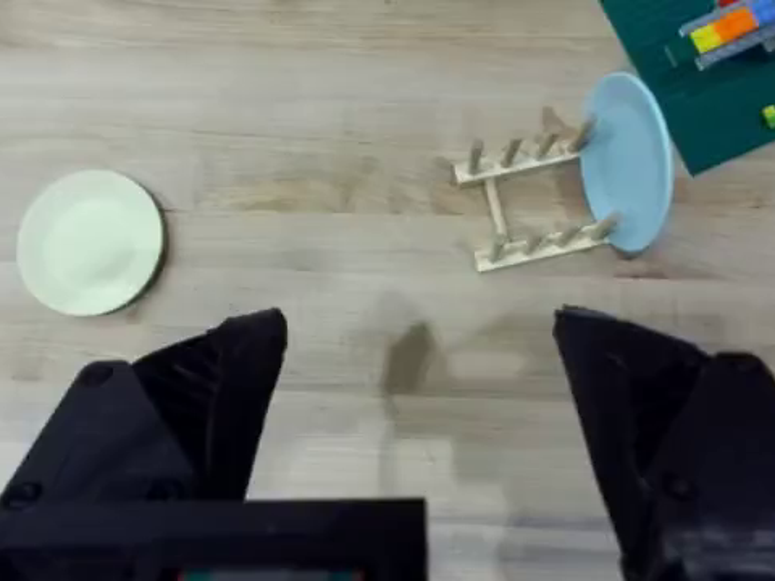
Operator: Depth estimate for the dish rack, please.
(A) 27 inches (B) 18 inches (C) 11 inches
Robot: B
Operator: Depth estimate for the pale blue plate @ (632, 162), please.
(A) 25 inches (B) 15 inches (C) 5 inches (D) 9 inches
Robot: B
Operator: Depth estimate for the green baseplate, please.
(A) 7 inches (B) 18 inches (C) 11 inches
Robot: B
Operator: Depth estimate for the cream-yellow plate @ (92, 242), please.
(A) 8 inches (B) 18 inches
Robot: B
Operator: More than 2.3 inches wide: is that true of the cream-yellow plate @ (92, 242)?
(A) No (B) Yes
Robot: B
